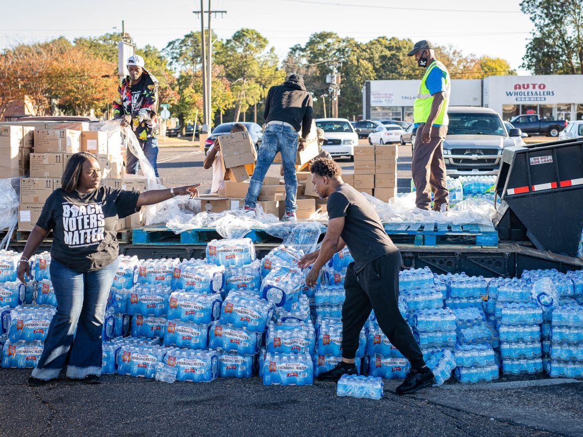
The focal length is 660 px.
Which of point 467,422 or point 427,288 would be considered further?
point 427,288

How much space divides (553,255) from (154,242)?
4.36 metres

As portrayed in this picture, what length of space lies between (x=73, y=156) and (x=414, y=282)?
314 cm

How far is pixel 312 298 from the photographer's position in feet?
19.9

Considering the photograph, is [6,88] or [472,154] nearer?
[472,154]

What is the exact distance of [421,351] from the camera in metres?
5.21

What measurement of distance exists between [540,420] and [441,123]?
4500 mm

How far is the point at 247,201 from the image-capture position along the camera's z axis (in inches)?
309

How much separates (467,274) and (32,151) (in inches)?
211

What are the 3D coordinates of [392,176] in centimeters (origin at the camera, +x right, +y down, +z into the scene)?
(135, -56, 876)

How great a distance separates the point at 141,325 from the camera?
6003mm

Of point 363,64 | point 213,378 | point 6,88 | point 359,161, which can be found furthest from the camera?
point 363,64

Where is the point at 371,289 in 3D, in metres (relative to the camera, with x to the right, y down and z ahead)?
(0.61, 0.54, 4.98)

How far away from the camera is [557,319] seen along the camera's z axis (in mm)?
5496

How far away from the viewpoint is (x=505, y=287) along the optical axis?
5.77 meters

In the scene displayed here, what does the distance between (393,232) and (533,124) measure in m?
39.2

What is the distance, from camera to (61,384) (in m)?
5.21

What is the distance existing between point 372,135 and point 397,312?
116ft

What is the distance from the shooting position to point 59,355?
5.23 m

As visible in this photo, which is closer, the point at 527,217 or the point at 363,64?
the point at 527,217

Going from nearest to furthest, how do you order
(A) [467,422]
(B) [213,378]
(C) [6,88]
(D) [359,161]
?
(A) [467,422] < (B) [213,378] < (D) [359,161] < (C) [6,88]

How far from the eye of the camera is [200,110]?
200 ft

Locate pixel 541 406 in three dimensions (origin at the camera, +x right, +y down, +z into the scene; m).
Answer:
(1.82, 1.37, 4.80)
